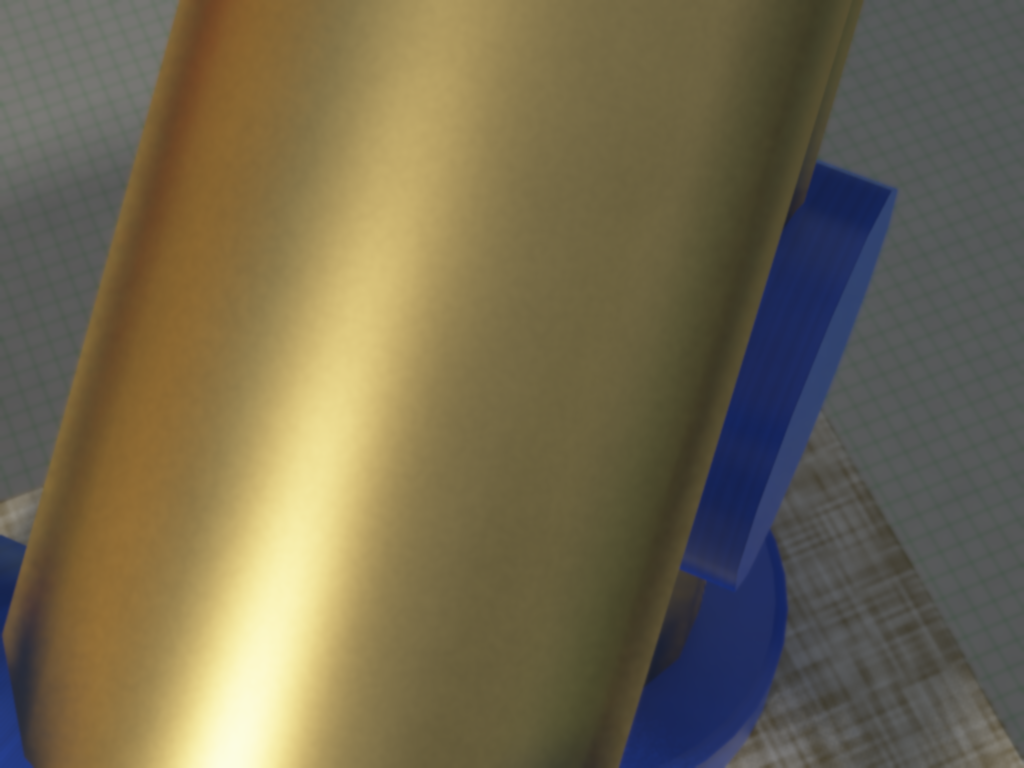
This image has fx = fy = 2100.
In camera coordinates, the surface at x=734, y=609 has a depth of 59.3 centimeters.
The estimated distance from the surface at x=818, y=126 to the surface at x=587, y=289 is 20.3 centimeters.
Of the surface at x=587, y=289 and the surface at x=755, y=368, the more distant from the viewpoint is the surface at x=755, y=368.
